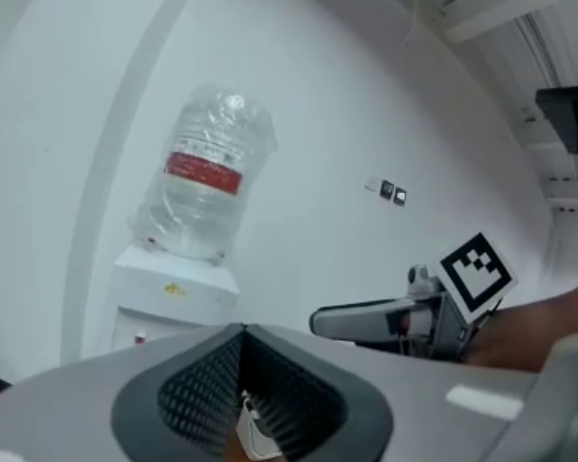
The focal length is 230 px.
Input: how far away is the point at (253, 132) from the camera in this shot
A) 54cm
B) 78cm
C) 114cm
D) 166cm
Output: A
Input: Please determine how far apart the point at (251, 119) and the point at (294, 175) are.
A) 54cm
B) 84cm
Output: A
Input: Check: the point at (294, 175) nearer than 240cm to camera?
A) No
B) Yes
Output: B
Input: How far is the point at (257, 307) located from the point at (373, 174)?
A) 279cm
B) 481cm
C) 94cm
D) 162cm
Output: C
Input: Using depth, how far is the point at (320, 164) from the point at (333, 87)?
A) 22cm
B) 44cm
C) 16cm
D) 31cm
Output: B
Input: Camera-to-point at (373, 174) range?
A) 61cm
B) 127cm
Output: B
